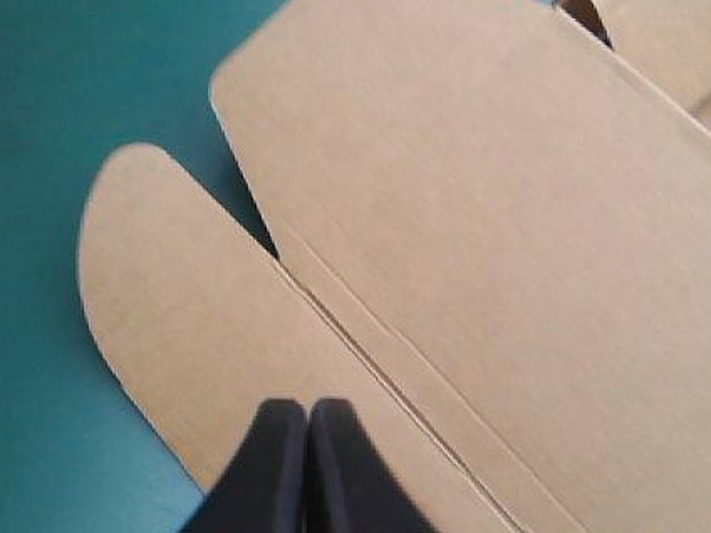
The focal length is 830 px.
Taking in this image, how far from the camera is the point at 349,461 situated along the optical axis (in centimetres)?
9.9

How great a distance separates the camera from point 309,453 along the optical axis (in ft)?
0.332

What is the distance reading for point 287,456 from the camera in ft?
0.326

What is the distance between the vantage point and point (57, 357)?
36.3 centimetres

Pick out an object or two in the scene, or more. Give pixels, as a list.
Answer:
- lid panel (517, 248)

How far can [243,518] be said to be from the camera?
8.5 cm
